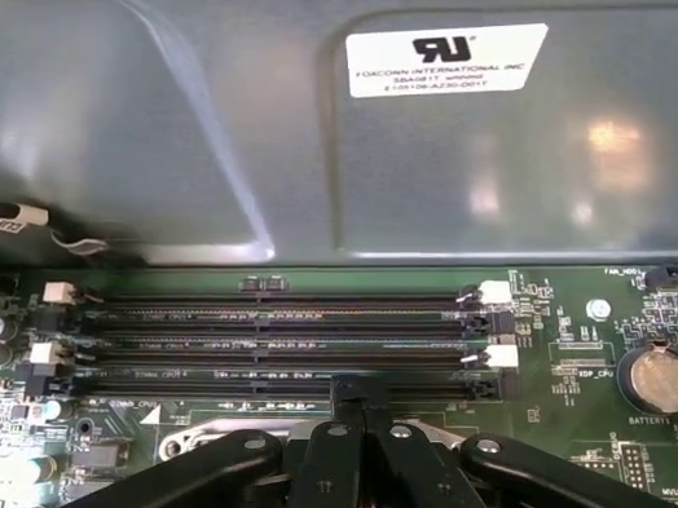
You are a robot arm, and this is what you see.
depth of the green board at pixel [550, 420]
Answer in a sentence. Answer: The camera is 17.1 centimetres from the green board at pixel [550, 420].
Using depth, how far is the green board at pixel [550, 420] from the spot at [218, 122]? Tell me briefly. Answer: Approximately 14.2 centimetres.
How far back from the lens is the spot at [218, 122]? Tell me briefly. Answer: Approximately 10.0 centimetres.
In this image, which is closer: the spot at [663, 84] or the spot at [645, 438]? Answer in a sentence. Answer: I'd say the spot at [663, 84].
Determine the distance from the spot at [645, 438] to the spot at [71, 14]. Tell me briefly. Answer: Estimated: 19.3 centimetres.
Which object lies further away from the lens, the spot at [335, 352] or the spot at [236, 96]? Answer in a sentence. Answer: The more distant is the spot at [335, 352].
Looking at this photo, what's the depth of the spot at [71, 14]? Answer in a sentence. Answer: I'd estimate 7.3 centimetres.
Say how far the spot at [335, 352] is from the spot at [663, 84]. Answer in a sentence. Answer: I'd say 12.2 centimetres.
